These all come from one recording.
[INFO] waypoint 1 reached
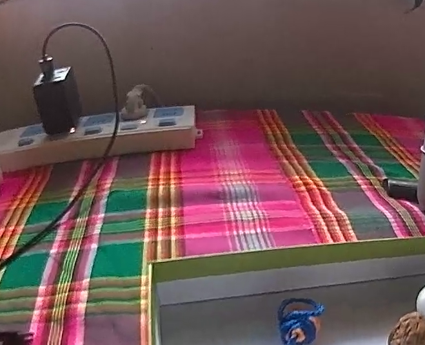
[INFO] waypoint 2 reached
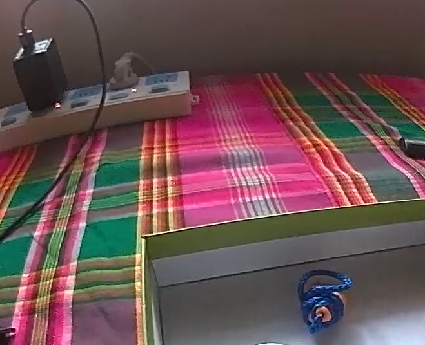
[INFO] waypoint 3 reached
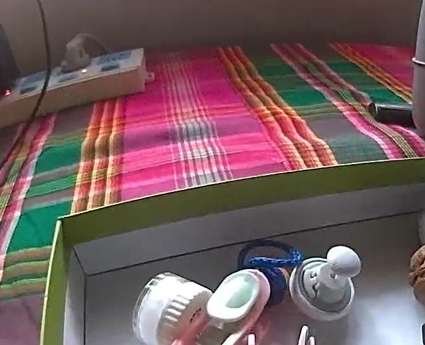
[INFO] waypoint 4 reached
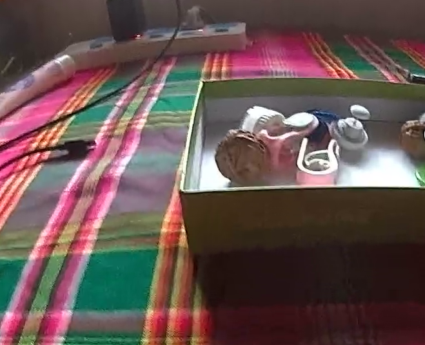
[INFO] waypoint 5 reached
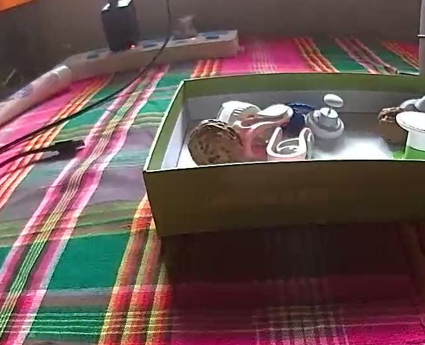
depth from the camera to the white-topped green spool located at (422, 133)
Around 19.9 centimeters
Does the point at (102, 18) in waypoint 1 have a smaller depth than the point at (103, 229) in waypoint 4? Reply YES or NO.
NO
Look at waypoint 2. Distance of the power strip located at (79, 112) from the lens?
Around 38.2 centimeters
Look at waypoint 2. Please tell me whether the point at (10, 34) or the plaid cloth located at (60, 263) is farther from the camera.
The point at (10, 34)
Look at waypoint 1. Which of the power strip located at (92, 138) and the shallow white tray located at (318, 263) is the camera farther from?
The power strip
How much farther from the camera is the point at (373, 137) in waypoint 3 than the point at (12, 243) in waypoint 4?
4.8 centimeters
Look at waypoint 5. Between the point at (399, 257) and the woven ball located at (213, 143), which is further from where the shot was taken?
The woven ball located at (213, 143)
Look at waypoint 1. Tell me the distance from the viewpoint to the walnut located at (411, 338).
Around 16.8 centimeters
